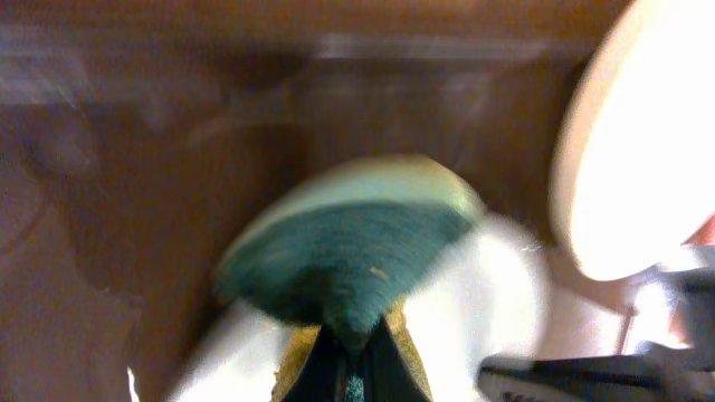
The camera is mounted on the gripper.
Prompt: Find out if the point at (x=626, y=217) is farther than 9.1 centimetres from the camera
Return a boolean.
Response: true

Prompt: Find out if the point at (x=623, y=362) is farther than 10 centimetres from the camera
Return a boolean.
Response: true

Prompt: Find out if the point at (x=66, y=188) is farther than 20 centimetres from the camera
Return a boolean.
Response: false

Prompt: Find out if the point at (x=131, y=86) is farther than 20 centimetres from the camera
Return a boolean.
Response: false

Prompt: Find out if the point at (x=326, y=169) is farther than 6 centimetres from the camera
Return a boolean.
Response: true

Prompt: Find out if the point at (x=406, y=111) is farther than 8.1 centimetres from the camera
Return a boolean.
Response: true

